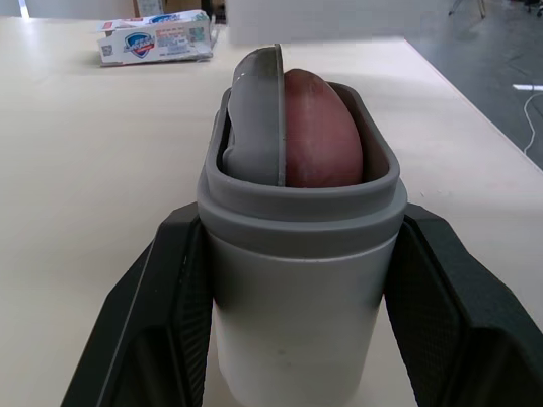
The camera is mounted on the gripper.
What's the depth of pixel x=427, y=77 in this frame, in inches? 15.0 inches
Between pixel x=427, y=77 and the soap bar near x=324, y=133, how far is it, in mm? 351 millimetres
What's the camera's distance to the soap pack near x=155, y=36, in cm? 38.0 centimetres
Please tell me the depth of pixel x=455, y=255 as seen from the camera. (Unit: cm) 7.0 centimetres
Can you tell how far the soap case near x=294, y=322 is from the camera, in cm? 8.0 centimetres
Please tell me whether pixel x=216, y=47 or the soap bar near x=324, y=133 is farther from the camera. pixel x=216, y=47
